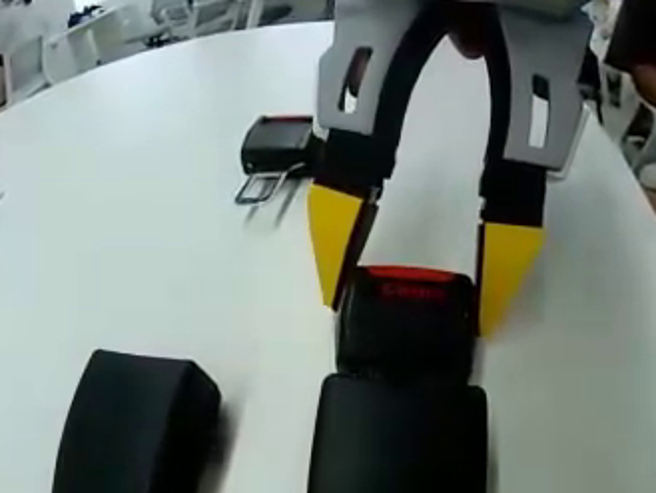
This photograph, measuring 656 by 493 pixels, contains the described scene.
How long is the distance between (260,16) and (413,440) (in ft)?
7.963

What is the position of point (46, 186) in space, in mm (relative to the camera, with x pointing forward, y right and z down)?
(334, -261, -76)

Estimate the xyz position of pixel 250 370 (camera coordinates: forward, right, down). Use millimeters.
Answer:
(168, -33, 50)

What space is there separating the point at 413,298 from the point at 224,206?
0.146 meters

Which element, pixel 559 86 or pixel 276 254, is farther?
pixel 276 254

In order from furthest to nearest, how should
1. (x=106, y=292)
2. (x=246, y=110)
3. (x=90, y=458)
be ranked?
(x=246, y=110), (x=106, y=292), (x=90, y=458)

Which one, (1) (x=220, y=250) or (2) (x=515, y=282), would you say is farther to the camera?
(1) (x=220, y=250)

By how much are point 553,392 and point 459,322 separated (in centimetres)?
5.3

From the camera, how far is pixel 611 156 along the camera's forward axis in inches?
11.14

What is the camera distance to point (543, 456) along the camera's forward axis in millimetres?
128

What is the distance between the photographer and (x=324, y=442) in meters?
0.115

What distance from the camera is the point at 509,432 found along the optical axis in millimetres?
137

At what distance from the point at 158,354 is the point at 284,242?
3.36 inches

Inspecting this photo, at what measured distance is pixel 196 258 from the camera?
222 mm

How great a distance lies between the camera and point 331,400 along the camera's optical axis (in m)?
0.122

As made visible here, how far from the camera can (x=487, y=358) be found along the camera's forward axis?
0.530 feet

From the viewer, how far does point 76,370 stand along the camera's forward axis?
0.179 metres

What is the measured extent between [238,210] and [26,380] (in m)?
0.155

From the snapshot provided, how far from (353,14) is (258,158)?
12.4 centimetres

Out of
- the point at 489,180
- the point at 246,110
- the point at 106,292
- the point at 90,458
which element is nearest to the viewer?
the point at 90,458

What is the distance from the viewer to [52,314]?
0.210 meters

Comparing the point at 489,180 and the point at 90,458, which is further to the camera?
the point at 489,180

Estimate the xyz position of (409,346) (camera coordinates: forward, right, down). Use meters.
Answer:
(0.143, 0.029, 0.035)
